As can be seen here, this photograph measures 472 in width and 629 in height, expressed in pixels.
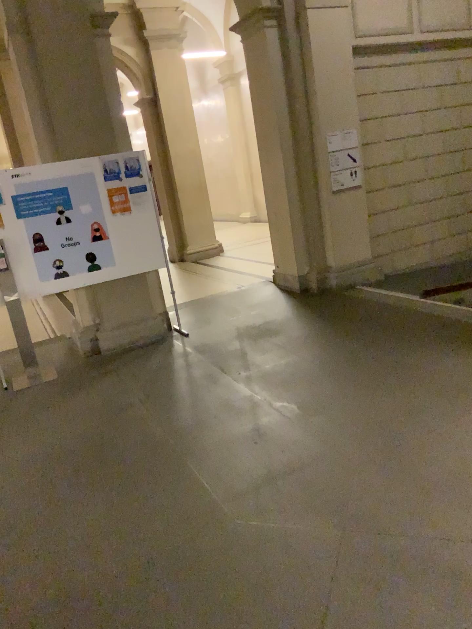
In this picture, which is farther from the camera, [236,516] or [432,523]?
[236,516]

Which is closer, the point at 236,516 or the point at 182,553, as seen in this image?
the point at 182,553

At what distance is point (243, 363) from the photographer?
4441 millimetres

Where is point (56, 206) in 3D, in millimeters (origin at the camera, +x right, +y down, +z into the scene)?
(-1702, -967, 4973)

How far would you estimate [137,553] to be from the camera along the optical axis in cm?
236

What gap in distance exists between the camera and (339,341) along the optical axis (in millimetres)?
4539

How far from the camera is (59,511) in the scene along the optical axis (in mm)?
2789

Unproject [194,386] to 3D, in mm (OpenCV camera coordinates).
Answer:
(-324, 624, 4160)

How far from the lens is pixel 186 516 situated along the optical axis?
256 centimetres

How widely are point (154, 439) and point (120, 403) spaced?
78cm

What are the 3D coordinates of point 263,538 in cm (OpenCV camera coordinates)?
(13, 102, 231)

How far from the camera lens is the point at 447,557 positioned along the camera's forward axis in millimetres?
2039

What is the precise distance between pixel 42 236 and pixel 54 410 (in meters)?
1.75

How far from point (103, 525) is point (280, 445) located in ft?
3.53

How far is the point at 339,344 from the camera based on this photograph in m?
4.48

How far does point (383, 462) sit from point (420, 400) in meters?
0.73

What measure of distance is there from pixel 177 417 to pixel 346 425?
119cm

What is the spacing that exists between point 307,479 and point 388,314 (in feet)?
8.72

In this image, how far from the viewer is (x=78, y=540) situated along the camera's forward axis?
2.52m

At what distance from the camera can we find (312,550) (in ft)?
7.18
